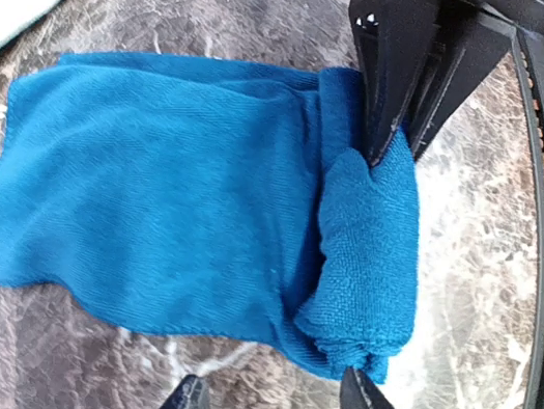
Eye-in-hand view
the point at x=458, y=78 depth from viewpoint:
0.12m.
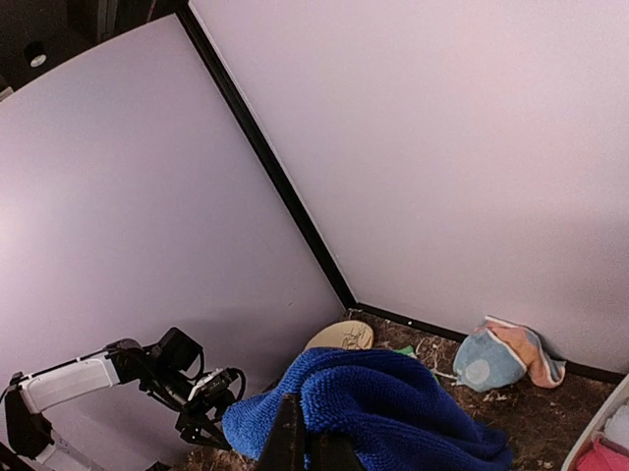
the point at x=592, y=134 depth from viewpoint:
0.28m.
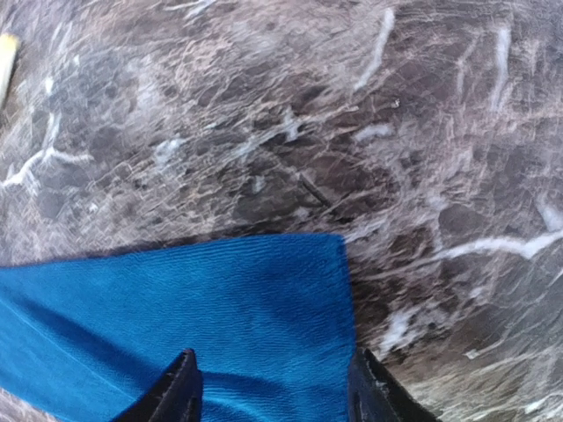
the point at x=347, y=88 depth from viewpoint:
0.11m.
